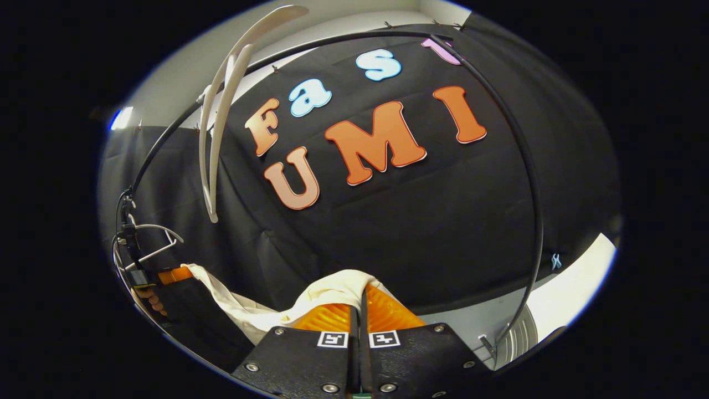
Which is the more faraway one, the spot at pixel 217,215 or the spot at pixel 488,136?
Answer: the spot at pixel 217,215
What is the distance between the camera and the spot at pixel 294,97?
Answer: about 73.4 centimetres
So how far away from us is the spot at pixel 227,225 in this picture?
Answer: about 79.3 centimetres
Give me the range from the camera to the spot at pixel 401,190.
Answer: about 72.4 centimetres
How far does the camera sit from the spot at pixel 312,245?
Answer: about 99.5 centimetres
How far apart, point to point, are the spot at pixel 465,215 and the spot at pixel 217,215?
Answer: about 126.8 centimetres
